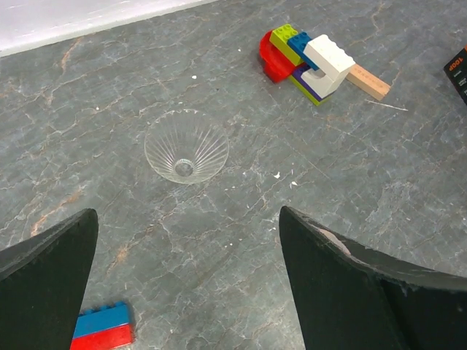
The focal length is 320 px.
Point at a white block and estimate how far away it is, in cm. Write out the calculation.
Pixel: (326, 55)
Endpoints: (310, 41), (347, 73)
Size in pixels = sqrt((347 - 310)^2 + (73 - 41)^2) = 49 px
Physical size: about 6.8 cm
Depth = focal length * physical size / size in pixels = 320 * 6.8 / 49 = 44.4 cm
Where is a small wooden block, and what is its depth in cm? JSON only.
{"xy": [365, 80], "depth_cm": 50.0}
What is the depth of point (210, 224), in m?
0.403
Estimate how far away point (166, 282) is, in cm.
37.2
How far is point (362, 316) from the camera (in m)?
0.077
